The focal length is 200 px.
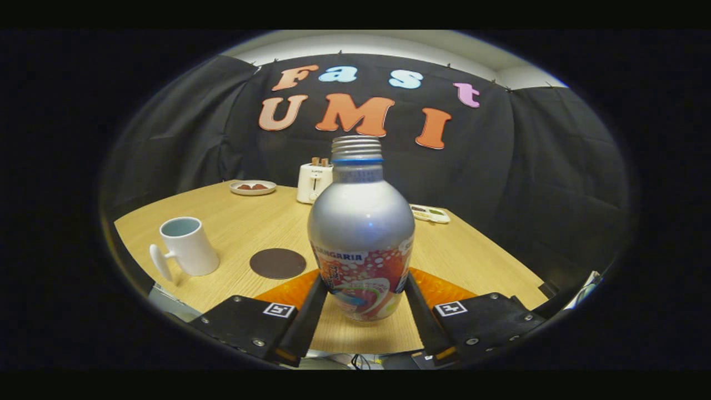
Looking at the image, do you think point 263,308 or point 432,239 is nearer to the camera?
point 263,308

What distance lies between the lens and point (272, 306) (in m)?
0.068

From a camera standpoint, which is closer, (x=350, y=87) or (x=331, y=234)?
(x=331, y=234)

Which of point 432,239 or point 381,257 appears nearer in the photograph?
point 381,257

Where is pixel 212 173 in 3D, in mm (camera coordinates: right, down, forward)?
(-1041, -320, 911)

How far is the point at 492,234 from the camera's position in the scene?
33.64 inches

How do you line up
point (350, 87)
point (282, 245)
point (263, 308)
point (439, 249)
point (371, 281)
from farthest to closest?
point (350, 87), point (439, 249), point (282, 245), point (371, 281), point (263, 308)

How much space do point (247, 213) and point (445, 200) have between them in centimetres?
86.3

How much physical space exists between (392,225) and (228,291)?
216mm

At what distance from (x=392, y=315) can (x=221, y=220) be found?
41.8 centimetres

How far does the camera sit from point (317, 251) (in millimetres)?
96

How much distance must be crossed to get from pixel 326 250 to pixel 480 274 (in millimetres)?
317

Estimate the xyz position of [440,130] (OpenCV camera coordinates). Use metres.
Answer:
(0.365, -0.510, 0.775)

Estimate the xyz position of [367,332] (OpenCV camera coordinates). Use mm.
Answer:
(2, 159, 134)

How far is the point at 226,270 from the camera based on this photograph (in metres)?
0.183

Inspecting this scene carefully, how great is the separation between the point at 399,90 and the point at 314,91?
461 millimetres

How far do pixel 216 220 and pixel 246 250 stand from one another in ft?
0.604

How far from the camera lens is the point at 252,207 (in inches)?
18.71

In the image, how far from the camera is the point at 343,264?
0.288 feet

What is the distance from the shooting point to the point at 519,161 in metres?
0.690

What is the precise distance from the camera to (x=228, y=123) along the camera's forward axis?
795mm

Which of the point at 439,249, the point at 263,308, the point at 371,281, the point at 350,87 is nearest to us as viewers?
the point at 263,308

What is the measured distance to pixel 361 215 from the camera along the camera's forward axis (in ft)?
0.269
